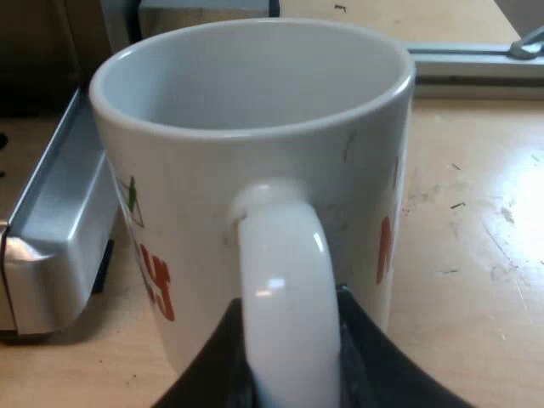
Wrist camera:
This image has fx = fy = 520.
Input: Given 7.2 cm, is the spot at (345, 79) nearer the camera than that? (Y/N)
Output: N.
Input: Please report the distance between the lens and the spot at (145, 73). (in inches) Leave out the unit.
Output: 6.3
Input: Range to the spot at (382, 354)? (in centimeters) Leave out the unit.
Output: 7.6
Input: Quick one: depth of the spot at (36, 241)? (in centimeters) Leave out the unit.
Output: 20.4
